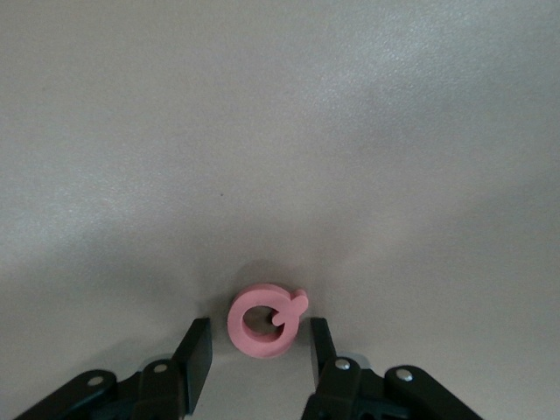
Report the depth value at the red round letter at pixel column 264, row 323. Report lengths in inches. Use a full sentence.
From the viewpoint of this photo, the red round letter at pixel column 264, row 323 is 6.3 in away.
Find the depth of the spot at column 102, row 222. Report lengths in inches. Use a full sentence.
The spot at column 102, row 222 is at a depth of 6.1 in.
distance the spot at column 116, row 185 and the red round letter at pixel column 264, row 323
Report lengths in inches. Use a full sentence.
Taking depth into account, the spot at column 116, row 185 and the red round letter at pixel column 264, row 323 are 3.6 in apart.
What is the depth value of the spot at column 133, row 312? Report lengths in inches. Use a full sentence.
The spot at column 133, row 312 has a depth from the camera of 6.3 in.
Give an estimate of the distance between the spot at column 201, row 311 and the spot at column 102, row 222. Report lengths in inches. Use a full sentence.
Measured point to point, the spot at column 201, row 311 and the spot at column 102, row 222 are 2.4 in apart.
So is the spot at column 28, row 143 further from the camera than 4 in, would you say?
yes
